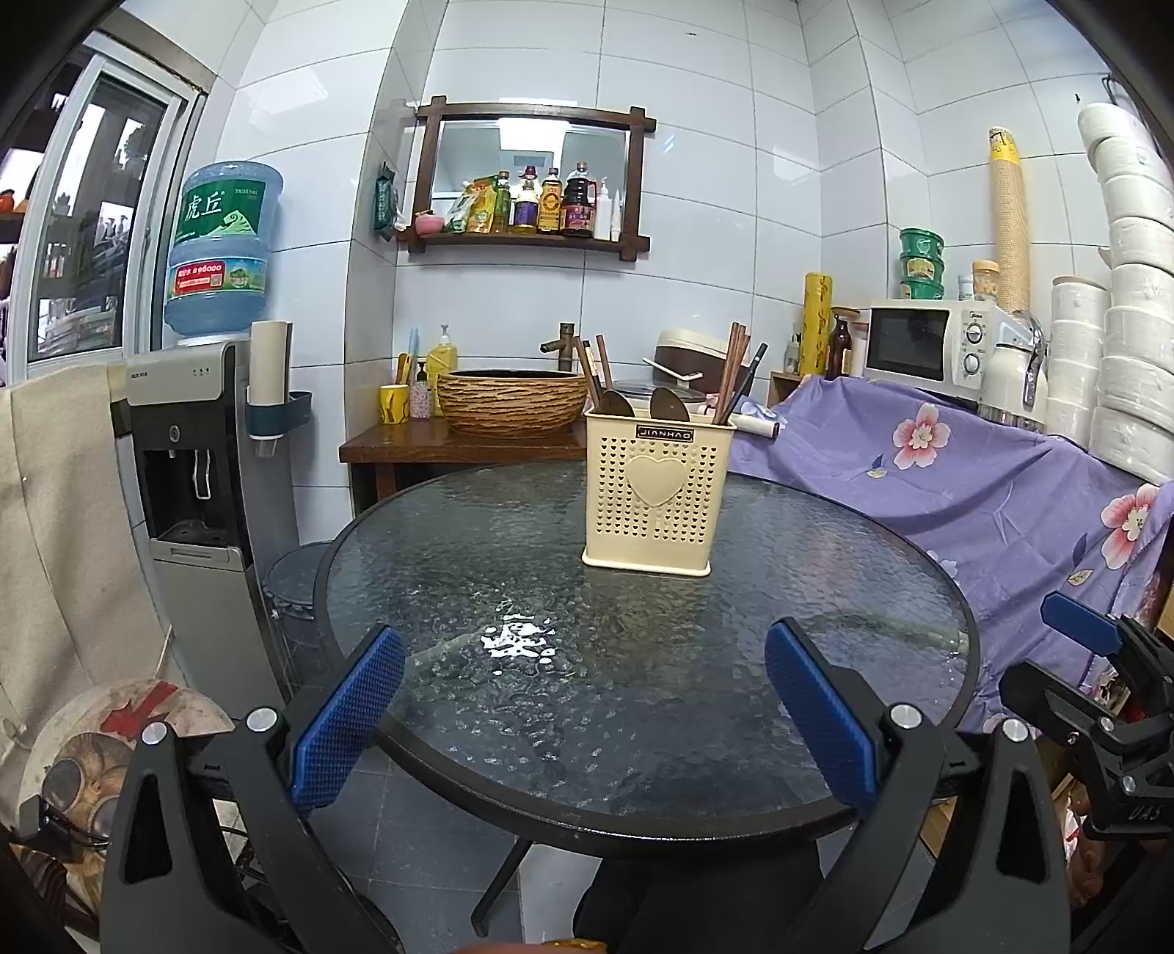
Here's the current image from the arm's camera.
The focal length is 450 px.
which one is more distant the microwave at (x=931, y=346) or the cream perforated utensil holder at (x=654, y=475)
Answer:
The microwave
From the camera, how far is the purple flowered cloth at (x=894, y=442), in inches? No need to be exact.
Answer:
34 inches
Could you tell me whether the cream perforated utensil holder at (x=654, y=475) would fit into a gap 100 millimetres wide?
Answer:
No
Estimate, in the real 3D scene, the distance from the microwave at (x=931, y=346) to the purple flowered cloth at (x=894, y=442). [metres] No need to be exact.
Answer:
0.29 metres
